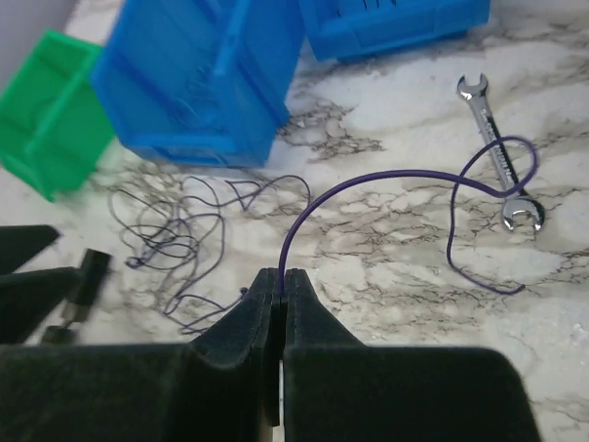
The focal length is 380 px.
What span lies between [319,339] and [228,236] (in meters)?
0.303

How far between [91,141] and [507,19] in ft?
1.512

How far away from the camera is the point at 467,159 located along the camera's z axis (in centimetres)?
31.3

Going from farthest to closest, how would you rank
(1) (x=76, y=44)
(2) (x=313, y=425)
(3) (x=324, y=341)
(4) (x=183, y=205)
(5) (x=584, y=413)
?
(1) (x=76, y=44)
(4) (x=183, y=205)
(5) (x=584, y=413)
(3) (x=324, y=341)
(2) (x=313, y=425)

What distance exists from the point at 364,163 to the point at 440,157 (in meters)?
0.065

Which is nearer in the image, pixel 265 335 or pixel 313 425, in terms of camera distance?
pixel 313 425

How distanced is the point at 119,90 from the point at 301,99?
0.177 meters

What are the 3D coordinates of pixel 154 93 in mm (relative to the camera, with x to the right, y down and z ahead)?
(-147, -134, 405)

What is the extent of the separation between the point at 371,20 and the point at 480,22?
9.4 cm

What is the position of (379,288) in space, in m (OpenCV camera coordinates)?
(0.068, 0.054, 0.305)

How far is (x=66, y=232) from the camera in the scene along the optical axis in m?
0.460

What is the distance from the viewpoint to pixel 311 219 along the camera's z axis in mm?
348

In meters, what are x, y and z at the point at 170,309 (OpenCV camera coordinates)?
(-0.120, 0.086, 0.370)

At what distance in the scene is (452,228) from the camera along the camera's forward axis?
0.982 feet

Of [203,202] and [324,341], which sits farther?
[203,202]

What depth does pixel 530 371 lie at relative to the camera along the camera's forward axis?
0.821ft

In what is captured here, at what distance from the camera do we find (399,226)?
12.42 inches

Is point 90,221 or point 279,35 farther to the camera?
point 90,221

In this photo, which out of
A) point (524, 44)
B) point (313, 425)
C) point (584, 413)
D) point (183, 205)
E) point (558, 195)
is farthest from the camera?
point (183, 205)

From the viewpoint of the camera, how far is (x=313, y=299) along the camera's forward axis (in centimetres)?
10.8

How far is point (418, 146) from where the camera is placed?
1.091 ft

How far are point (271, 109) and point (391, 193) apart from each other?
13.9cm

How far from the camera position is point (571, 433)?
232 millimetres
